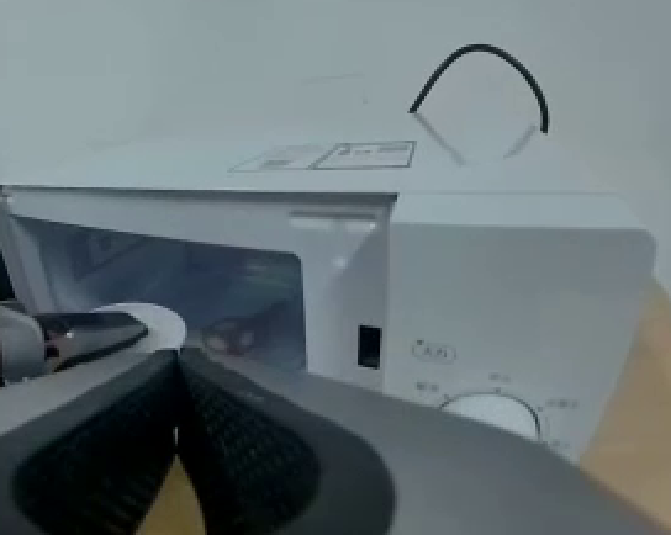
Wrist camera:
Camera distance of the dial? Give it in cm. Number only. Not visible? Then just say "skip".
13.1

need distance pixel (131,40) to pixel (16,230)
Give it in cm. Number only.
64.8

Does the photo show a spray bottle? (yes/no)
no

